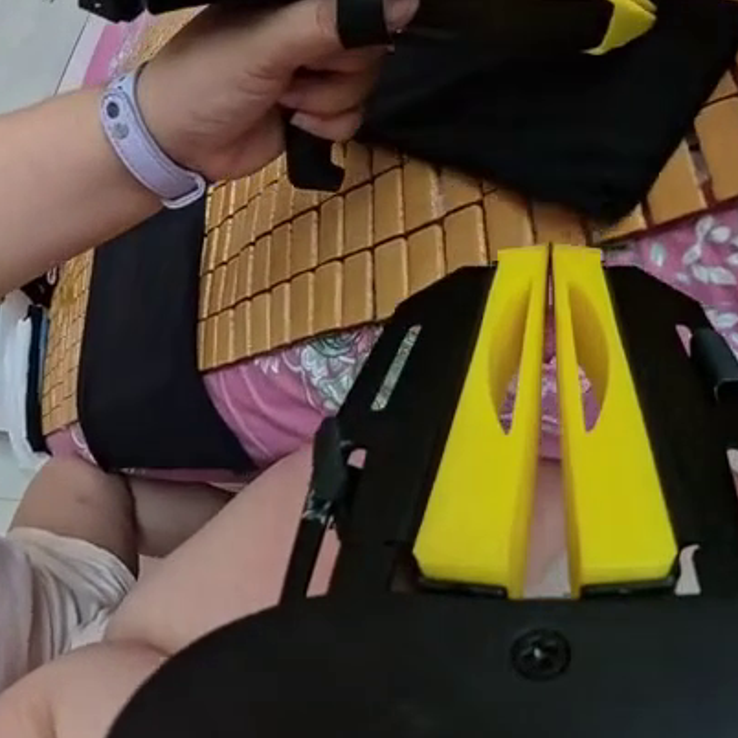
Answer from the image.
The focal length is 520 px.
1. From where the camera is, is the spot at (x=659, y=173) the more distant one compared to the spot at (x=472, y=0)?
yes
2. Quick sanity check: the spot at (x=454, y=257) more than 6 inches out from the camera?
yes
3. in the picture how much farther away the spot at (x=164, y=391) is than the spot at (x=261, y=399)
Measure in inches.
By about 4 inches.
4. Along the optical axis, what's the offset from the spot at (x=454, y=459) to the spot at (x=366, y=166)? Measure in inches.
By about 9 inches.
